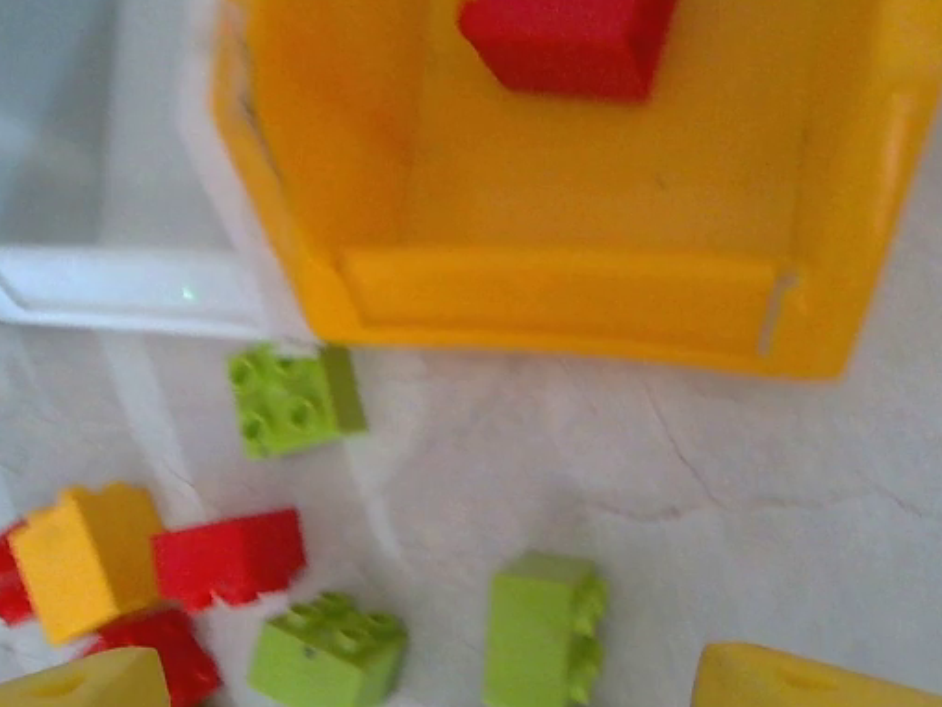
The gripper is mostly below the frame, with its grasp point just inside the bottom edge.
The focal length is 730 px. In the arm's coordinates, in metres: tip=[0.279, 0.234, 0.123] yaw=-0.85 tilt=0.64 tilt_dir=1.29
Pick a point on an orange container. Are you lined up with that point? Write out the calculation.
Orange container: pixel (575, 308)
Where the gripper would land, going straight down: (557, 584)
Error right in the image ≈ 0.008 m
Error up in the image ≈ 0.059 m
Image right, in the arm's axes = (cos(yaw), sin(yaw)) = (cos(-0.85), sin(-0.85)) = (0.660, -0.751)
Image up, in the arm's axes = (-sin(yaw), cos(yaw)) = (0.751, 0.660)
Move = error right × image right + error up × image up = 0.008 × (0.660, -0.751) + 0.059 × (0.751, 0.660) = (0.050, 0.033) m
New position = tip + move = (0.279, 0.234) + (0.050, 0.033) = (0.329, 0.267) m
Distance to move = √(0.050² + 0.033²) = 0.060 m
Lined up (within 0.02 m)? 0.060 ≥ 0.02, so no
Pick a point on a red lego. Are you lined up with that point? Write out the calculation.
Red lego: pixel (572, 19)
Where the gripper would land, going straight down: (557, 584)
Error right in the image ≈ 0.010 m
Error up in the image ≈ 0.123 m
Image right, in the arm's axes = (cos(yaw), sin(yaw)) = (cos(-0.85), sin(-0.85)) = (0.660, -0.751)
Image up, in the arm's axes = (-sin(yaw), cos(yaw)) = (0.751, 0.660)
Move = error right × image right + error up × image up = 0.010 × (0.660, -0.751) + 0.123 × (0.751, 0.660) = (0.099, 0.074) m
New position = tip + move = (0.279, 0.234) + (0.099, 0.074) = (0.378, 0.308) m
Distance to move = √(0.099² + 0.074²) = 0.124 m
Lined up (within 0.02 m)? 0.124 ≥ 0.02, so no
